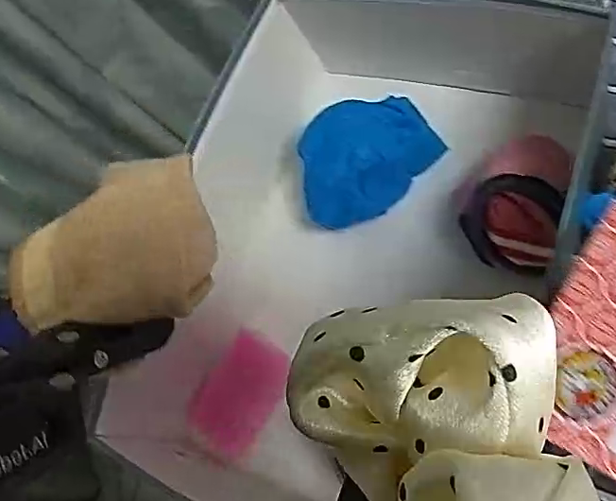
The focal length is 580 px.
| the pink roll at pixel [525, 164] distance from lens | 11in |
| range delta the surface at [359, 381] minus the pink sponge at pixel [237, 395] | -10in |
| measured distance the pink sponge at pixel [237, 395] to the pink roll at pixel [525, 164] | 8in |
